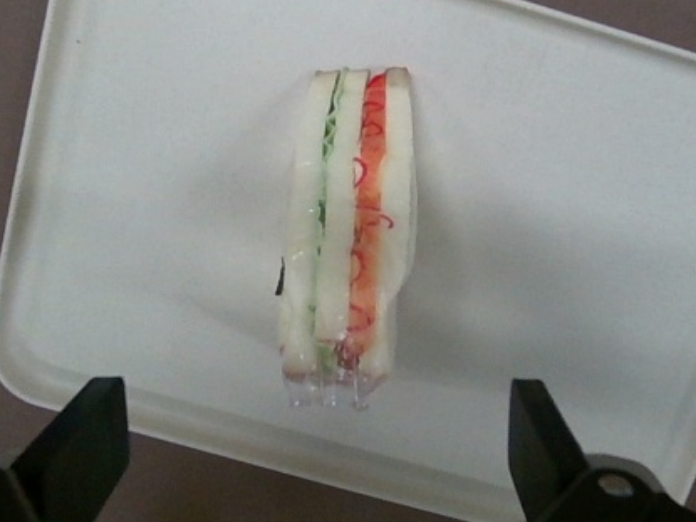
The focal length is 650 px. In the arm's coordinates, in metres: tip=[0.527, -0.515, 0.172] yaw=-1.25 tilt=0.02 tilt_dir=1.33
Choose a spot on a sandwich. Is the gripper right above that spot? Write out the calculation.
Sandwich: pixel (353, 245)
Going straight down, the gripper lands at: (342, 284)
Gap right in the image ≈ 0.004 m
Gap up in the image ≈ 0.012 m
Image right, in the arm's axes = (cos(yaw), sin(yaw)) = (cos(-1.25), sin(-1.25)) = (0.315, -0.949)
Image up, in the arm's axes = (-sin(yaw), cos(yaw)) = (0.949, 0.315)
Move = gap right * image right + gap up * image up = 0.004 * (0.315, -0.949) + 0.012 * (0.949, 0.315) = (0.013, 0.000) m
New position = tip + move = (0.527, -0.515) + (0.013, 0.000) = (0.540, -0.515) m
Length of the move = sqrt(0.013^2 + 0.000^2) = 0.013 m
Lined up (within 0.02 m)? 0.013 < 0.02, so yes
